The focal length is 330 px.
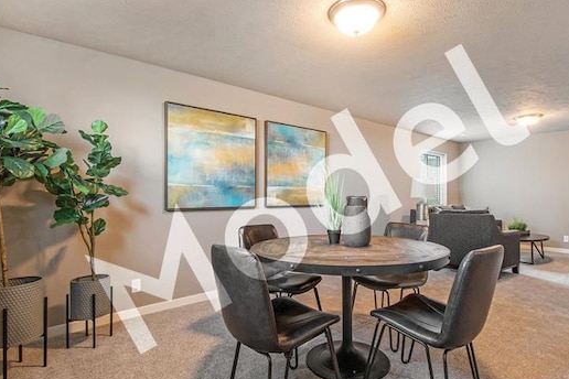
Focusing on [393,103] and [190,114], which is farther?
[393,103]

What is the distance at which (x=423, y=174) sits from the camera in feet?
21.3

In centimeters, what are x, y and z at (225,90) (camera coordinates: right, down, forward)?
(-63, -108, 366)

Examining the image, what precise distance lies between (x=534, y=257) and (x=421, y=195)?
213 centimetres

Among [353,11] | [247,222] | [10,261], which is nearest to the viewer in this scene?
[353,11]

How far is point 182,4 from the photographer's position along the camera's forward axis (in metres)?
2.19

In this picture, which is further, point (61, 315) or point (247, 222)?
point (247, 222)

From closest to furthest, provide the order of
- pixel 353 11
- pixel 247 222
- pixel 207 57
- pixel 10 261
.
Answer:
pixel 353 11 < pixel 10 261 < pixel 207 57 < pixel 247 222

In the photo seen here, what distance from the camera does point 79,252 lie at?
281 centimetres

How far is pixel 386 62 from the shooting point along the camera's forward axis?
2.99 m

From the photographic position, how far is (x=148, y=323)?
2883mm

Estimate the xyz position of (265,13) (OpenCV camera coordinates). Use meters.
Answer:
(-0.12, -1.18, 2.25)

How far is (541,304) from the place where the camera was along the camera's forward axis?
3121 millimetres

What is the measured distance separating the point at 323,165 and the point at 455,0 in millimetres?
2806

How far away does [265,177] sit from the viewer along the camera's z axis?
397cm

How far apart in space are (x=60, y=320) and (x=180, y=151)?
1.72 meters

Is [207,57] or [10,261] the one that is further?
[207,57]

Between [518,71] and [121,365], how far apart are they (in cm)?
416

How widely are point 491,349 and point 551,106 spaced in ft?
12.3

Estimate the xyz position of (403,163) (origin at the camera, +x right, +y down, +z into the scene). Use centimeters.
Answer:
(220, -48, 597)

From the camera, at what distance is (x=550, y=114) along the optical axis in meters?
4.68

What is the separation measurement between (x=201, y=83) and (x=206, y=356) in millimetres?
2583

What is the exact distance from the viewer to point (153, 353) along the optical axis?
2.34 m
